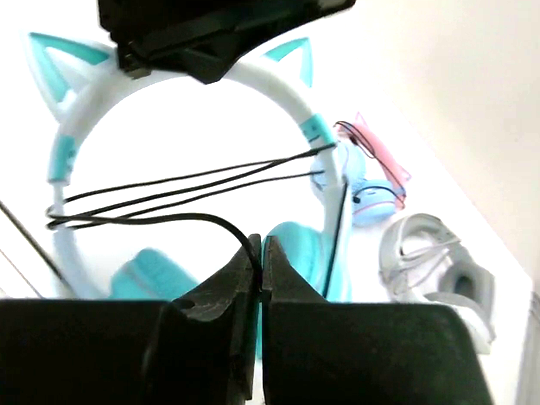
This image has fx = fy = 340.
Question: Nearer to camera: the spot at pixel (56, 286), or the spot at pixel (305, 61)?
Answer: the spot at pixel (305, 61)

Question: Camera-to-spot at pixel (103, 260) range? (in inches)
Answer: ~14 in

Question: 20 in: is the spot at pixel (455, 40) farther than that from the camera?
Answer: yes

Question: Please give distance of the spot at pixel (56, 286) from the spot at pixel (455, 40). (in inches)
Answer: ~28 in

